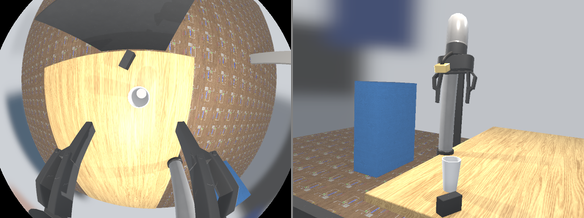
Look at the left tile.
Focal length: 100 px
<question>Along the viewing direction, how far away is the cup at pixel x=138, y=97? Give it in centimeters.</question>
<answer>39.6cm.</answer>
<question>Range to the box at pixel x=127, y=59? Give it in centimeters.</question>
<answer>31.6cm.</answer>
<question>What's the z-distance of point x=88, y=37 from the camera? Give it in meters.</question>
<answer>0.649m.</answer>
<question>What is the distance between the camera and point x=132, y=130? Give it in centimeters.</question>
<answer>44.4cm.</answer>
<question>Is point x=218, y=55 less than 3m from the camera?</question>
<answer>Yes.</answer>
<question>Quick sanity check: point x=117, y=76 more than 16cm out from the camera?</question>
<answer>Yes.</answer>
